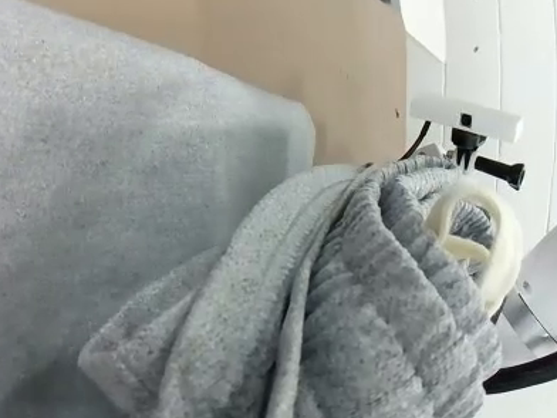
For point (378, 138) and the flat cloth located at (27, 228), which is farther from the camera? point (378, 138)
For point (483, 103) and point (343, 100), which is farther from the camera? point (483, 103)
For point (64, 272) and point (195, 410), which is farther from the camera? point (64, 272)
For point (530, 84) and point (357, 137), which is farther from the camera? point (530, 84)
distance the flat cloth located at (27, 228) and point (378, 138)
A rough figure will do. roughly 47 centimeters
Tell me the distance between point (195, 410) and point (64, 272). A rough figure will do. roughly 10 centimeters
